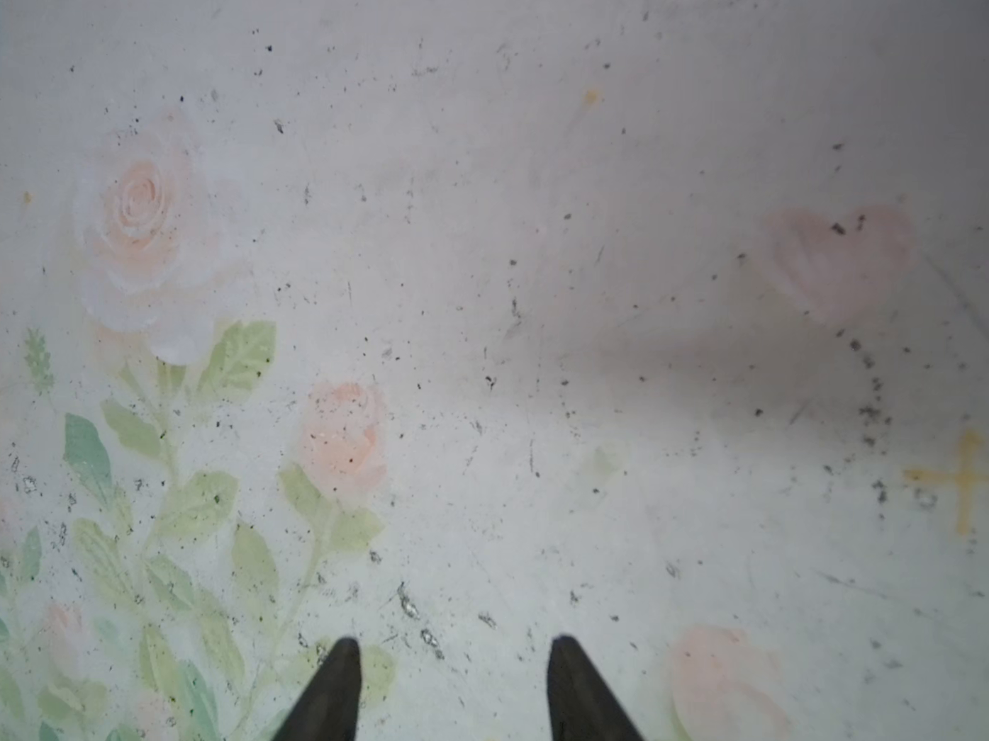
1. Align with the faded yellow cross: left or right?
Going by the photo, right.
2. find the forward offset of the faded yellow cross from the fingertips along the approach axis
43 millimetres forward.
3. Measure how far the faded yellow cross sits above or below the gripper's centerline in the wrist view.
Approximately 9 millimetres up.
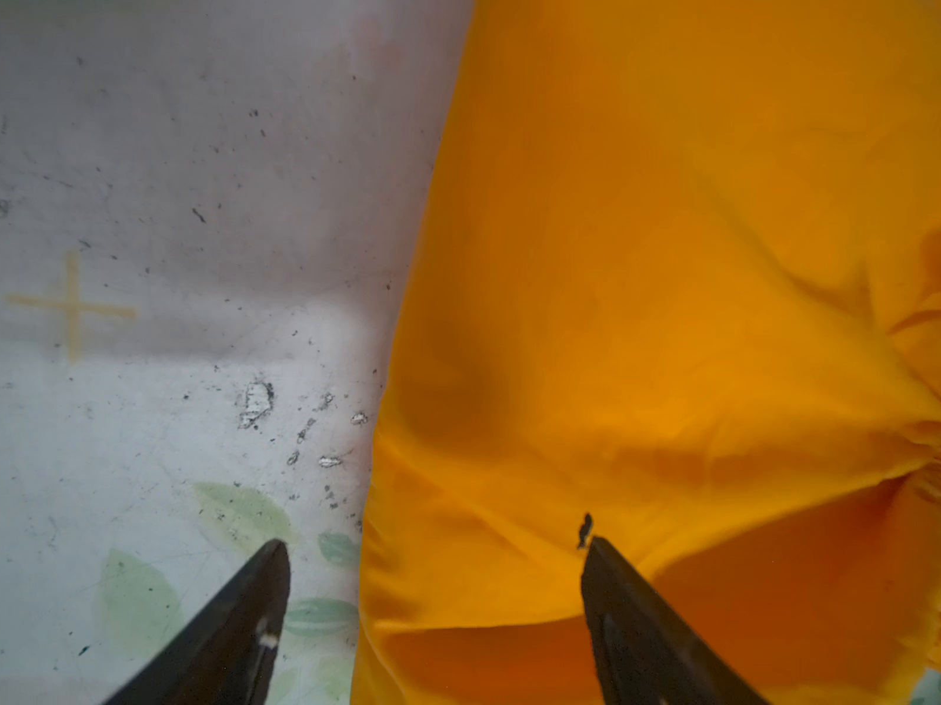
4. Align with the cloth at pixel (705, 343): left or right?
Going by the photo, right.
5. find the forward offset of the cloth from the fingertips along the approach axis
50 millimetres forward.
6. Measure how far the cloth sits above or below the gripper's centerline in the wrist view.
Approximately 30 millimetres up.
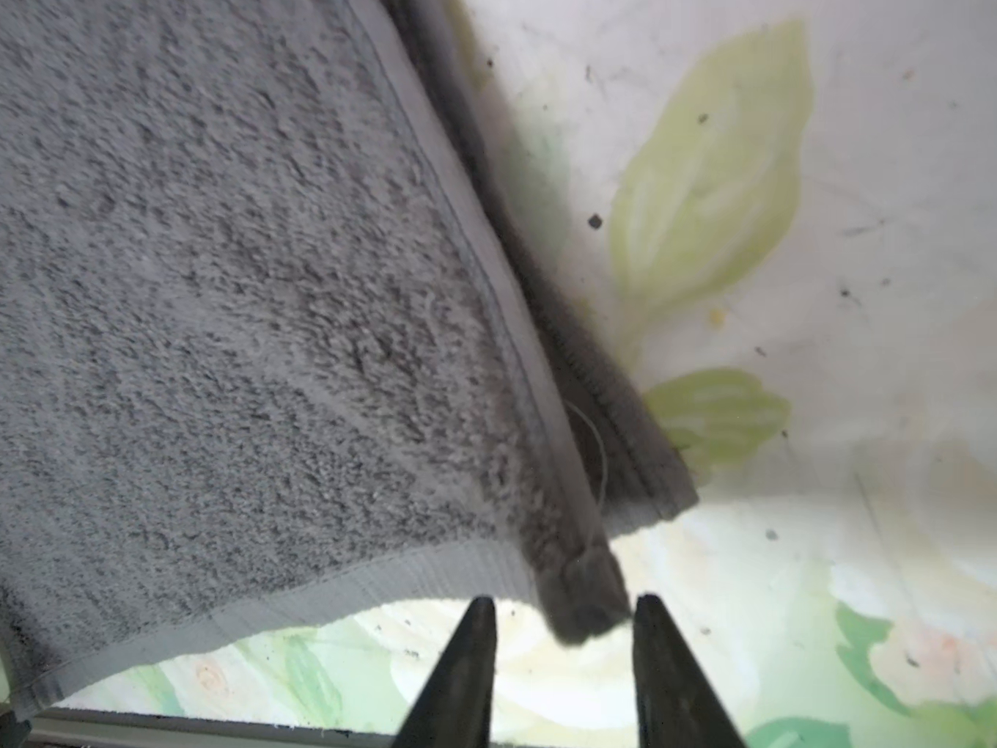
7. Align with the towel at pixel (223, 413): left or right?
Going by the photo, left.
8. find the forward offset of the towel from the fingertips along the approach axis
55 millimetres forward.
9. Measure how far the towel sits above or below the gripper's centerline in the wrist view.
Approximately 8 millimetres up.
